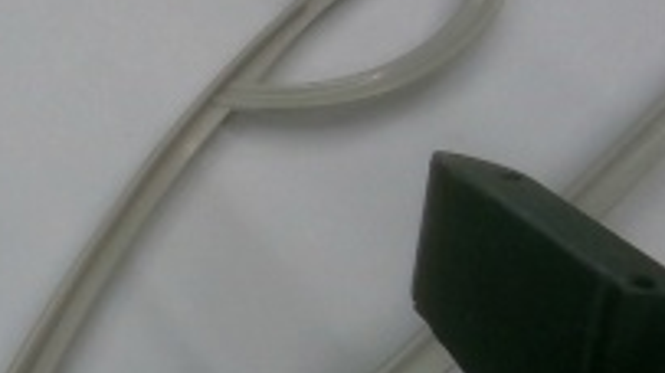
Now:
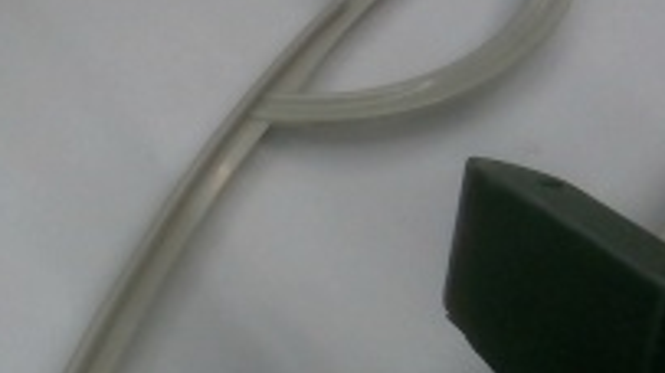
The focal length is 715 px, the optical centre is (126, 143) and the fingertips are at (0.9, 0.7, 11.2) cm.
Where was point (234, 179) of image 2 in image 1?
[198, 155]
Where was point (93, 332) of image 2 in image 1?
[68, 280]
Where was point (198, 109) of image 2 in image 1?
[169, 95]
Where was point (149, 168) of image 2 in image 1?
[124, 144]
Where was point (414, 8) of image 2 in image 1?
[365, 11]
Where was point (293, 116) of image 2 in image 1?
[252, 103]
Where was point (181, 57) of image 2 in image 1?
[158, 49]
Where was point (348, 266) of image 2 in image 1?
[293, 232]
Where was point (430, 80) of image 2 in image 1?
[377, 73]
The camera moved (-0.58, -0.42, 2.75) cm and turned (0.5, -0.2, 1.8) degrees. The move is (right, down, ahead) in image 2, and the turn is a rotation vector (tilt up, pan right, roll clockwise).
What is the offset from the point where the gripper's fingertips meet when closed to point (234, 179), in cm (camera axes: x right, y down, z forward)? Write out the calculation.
Match in image 1: (198, 155)
Lens distortion: small
Corrected for the turn = (198, 155) rotated by (-0.5, 0.2, -1.8) degrees = (201, 159)
Disparity in x = 201 − 234 = -33 px
Pixels from centre = 201 − 126 = 75 px
Depth = (focal length × move right − pixels from centre × move ahead) ÷ disparity = (715 × (-0.58) − 75 × 2.75) ÷ (-33) = (-414.7 − 206.25) ÷ (-33) = -620.95 ÷ (-33) = 18.8 cm
Right of the camera = (x − centre x) × depth ÷ focal length = (234 − 126) × 18.8 ÷ 715 = 2.8 cm
Down from the camera = (y − centre y) × depth ÷ focal length = (179 − 143) × 18.8 ÷ 715 = 0.9 cm
Offset = (right, down, depth) − fingertips = (2.8, 0.9, 18.8) − (0.9, 0.7, 11.2) = (1.9, 0.2, 7.6) cm
Would closing now pinch that exact spot? no
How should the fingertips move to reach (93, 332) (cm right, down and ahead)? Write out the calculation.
Match in image 1: (68, 280)
Lens distortion: small
Corrected for the turn = (68, 280) rotated by (-0.5, 0.2, -1.8) degrees = (75, 288)
Disparity in y = 288 − 332 = -44 px
Pixels from centre = 288 − 143 = 145 px
Depth = (focal length × move down − pixels from centre × move ahead) ÷ disparity = (715 × (-0.42) − 145 × 2.75) ÷ (-44) = (-300.3 − 398.75) ÷ (-44) = -699.05 ÷ (-44) = 15.9 cm
Right of the camera = (x − centre x) × depth ÷ focal length = (93 − 126) × 15.9 ÷ 715 = -0.7 cm
Down from the camera = (y − centre y) × depth ÷ focal length = (332 − 143) × 15.9 ÷ 715 = 4.2 cm
Offset = (right, down, depth) − fingertips = (-0.7, 4.2, 15.9) − (0.9, 0.7, 11.2) = (-1.6, 3.5, 4.7) cm
Would closing now pinch that exact spot? no
